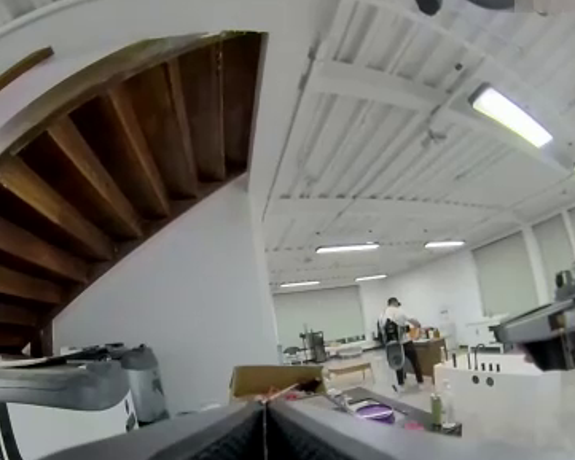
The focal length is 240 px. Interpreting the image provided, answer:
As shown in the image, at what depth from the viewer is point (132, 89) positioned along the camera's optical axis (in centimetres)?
92.0

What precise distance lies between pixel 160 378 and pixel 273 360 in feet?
2.73

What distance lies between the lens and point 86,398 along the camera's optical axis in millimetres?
382

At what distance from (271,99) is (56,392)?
1579mm

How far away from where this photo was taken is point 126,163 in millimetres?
1126

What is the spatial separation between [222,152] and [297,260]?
8.827 ft

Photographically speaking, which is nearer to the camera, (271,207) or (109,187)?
(109,187)

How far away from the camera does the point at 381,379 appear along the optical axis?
13.897ft

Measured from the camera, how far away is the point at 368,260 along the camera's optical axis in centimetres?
459.6

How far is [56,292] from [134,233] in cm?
75.1

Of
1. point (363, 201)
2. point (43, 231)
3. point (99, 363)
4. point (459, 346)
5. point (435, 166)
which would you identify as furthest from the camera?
point (459, 346)

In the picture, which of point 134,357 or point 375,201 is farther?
point 375,201

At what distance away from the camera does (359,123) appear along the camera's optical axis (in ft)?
6.29

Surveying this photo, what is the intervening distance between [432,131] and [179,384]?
253.4cm

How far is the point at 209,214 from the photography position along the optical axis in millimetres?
1888

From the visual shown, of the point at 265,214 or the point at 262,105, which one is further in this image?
the point at 265,214

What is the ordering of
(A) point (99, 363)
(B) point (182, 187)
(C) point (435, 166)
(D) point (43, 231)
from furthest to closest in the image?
(C) point (435, 166) → (B) point (182, 187) → (D) point (43, 231) → (A) point (99, 363)

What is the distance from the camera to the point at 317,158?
89.75 inches

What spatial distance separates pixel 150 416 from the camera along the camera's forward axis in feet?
2.92

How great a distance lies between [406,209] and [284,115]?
2.48 meters

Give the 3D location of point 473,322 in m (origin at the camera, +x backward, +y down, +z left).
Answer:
(-4.267, 1.735, -4.036)

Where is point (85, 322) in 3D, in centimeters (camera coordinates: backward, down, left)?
(-130.9, 62.1, 149.7)

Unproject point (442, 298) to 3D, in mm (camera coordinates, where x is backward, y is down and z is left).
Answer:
(-4850, 1378, -3507)
